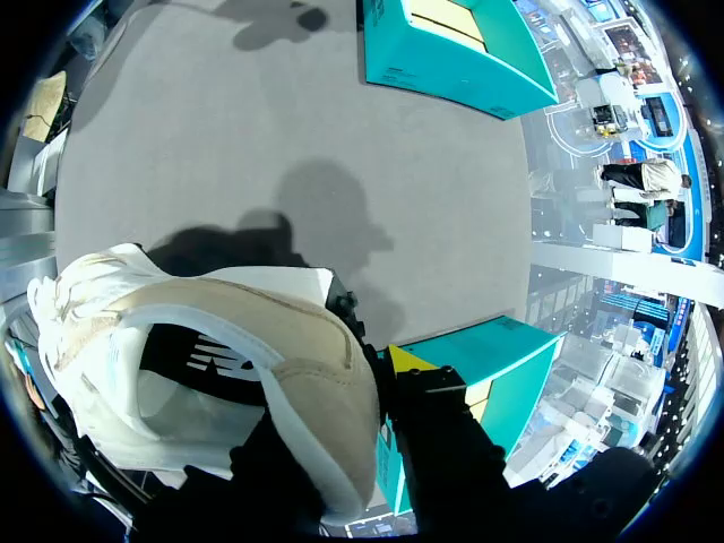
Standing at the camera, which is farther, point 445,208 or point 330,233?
point 445,208

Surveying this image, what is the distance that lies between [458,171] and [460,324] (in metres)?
0.260

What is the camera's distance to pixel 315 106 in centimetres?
27.0

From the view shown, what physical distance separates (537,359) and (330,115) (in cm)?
52.7

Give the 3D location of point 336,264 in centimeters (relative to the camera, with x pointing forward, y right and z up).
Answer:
(31.1, -4.0, -0.4)

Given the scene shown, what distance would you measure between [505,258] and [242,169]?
0.457 metres

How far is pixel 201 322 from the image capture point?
0.064m

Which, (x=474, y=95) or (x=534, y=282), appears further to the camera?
(x=534, y=282)

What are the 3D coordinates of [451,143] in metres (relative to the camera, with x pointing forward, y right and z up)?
(0.338, 0.137, 0.191)

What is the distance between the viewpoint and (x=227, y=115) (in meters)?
0.236

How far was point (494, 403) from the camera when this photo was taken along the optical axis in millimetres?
427

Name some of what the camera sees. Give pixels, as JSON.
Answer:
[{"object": "shoe", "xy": [284, 328]}]

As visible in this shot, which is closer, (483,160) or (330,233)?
(330,233)

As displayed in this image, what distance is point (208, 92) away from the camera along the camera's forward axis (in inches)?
8.57

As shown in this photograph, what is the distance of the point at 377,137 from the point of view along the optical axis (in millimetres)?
302

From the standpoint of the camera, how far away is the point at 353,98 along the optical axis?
0.283 m

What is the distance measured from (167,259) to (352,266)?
0.849ft

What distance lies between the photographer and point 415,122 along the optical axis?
0.315 m
